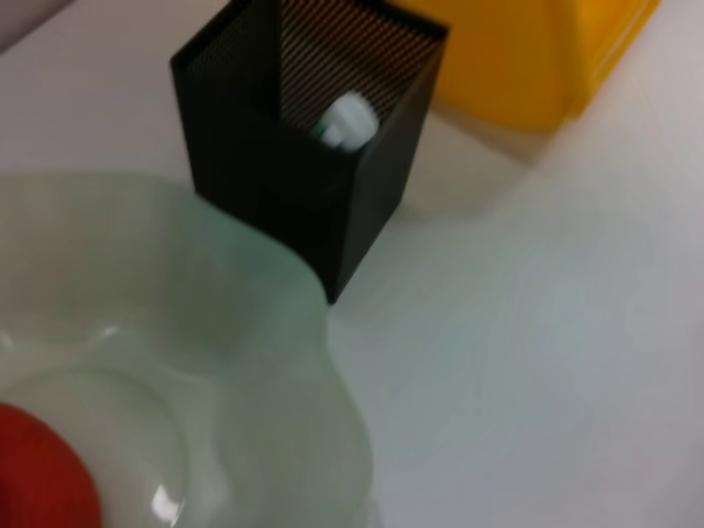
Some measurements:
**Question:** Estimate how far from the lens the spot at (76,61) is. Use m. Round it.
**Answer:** 0.36 m

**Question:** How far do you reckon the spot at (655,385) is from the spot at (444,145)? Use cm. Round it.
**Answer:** 15 cm

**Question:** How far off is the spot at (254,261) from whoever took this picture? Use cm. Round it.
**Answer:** 25 cm

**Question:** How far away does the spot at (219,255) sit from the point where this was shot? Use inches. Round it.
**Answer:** 10 in

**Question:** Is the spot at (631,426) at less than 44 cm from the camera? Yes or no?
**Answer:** yes

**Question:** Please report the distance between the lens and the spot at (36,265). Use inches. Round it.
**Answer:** 11 in

